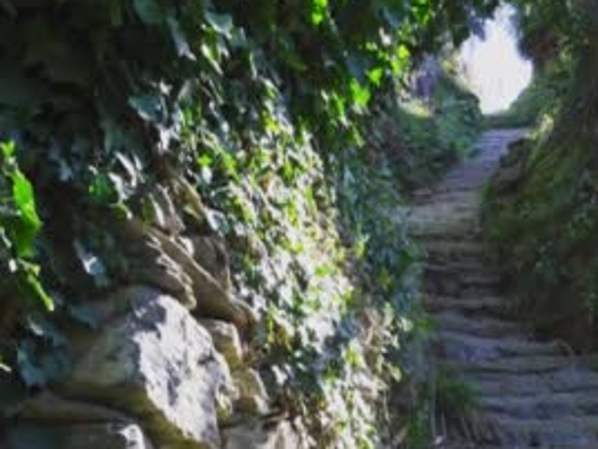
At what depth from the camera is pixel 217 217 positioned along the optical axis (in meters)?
3.44

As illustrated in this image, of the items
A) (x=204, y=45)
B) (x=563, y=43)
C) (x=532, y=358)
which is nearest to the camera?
(x=204, y=45)

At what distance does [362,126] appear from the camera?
16.4 feet

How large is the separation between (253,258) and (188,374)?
1.92 ft

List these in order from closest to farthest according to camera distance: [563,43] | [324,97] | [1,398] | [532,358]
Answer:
[1,398]
[324,97]
[532,358]
[563,43]

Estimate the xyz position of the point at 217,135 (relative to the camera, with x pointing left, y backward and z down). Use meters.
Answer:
(0.20, -3.51, -0.23)

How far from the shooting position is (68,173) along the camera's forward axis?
2.89 m

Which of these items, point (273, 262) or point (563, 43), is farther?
point (563, 43)

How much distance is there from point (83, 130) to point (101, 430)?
636 millimetres

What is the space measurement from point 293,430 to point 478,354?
3.35 m

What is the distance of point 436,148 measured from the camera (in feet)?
38.5

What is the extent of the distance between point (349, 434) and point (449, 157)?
26.1ft

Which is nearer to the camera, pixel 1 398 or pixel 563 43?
pixel 1 398

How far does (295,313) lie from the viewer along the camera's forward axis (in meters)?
3.80

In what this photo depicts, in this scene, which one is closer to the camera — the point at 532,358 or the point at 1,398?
the point at 1,398

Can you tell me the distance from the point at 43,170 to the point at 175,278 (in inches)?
17.6

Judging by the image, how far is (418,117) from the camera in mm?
11877

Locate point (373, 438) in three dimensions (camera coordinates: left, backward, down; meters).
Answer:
(-0.24, -4.41, 0.69)

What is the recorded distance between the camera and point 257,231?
12.0 feet

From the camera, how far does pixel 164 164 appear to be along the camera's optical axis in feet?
10.7

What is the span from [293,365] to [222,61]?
838 millimetres

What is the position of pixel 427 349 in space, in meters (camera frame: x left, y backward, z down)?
(-0.54, -5.73, 0.52)

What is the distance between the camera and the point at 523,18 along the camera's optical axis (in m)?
9.97
